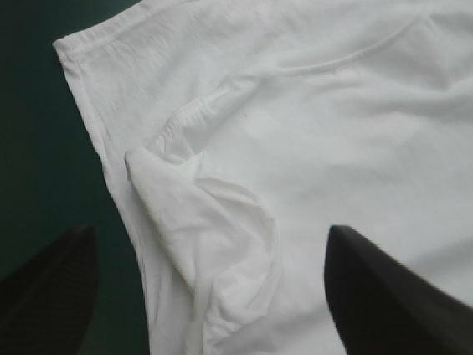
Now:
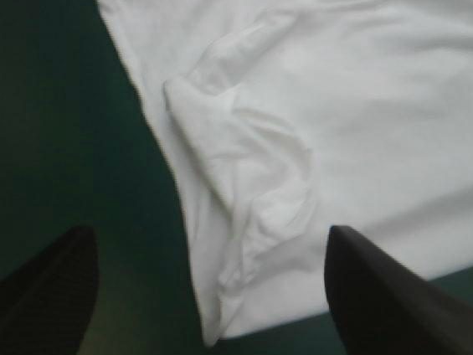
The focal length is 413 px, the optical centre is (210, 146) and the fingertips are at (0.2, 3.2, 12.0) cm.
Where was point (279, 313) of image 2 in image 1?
out of view
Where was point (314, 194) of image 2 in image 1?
[277, 267]
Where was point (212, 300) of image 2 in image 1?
out of view
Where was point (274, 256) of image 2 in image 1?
[236, 340]
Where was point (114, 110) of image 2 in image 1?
[75, 179]
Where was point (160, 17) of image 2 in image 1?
[125, 81]
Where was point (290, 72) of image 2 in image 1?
[253, 137]
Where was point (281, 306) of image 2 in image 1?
out of view
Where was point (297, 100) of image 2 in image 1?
[260, 166]
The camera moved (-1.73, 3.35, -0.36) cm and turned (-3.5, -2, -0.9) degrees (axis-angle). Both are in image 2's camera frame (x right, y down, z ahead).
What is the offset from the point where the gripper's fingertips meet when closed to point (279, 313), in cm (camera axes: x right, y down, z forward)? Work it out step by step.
Same point in image 1: out of view, so can't triangulate
Depth: about 30.2 cm
Right of the camera = (x - centre x) * depth / focal length = (279 - 210) * 30.2 / 413 = 5.0 cm
Down from the camera = (y - centre y) * depth / focal length = (313 - 146) * 30.2 / 413 = 12.2 cm
From the fingertips = (right, down, depth) - fingertips = (5.0, 12.2, 30.2) - (0.2, 3.2, 12.0) = (4.8, 9.0, 18.2) cm
Between the fingers? no
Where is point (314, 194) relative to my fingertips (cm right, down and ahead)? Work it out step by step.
Same point in image 1: (277, 267)
Lens distortion: small
With the camera's turn undone = (277, 267) rotated by (3.5, 2, 0.9) degrees = (289, 242)
Disparity in y = 242 - 194 = 48 px
Pixels from centre = 242 - 146 = 96 px
Depth = (focal length * move down - pixels from centre * move ahead) / disparity = (413 * 3.35 - 96 * (-0.36)) / 48 = (1383.55 - (-34.56)) / 48 = 1418.11 / 48 = 29.5 cm
Right of the camera = (x - centre x) * depth / focal length = (314 - 210) * 29.5 / 413 = 7.4 cm
Down from the camera = (y - centre y) * depth / focal length = (194 - 146) * 29.5 / 413 = 3.4 cm
From the fingertips = (right, down, depth) - fingertips = (7.4, 3.4, 29.5) - (0.2, 3.2, 12.0) = (7.2, 0.2, 17.5) cm
Between the fingers? no
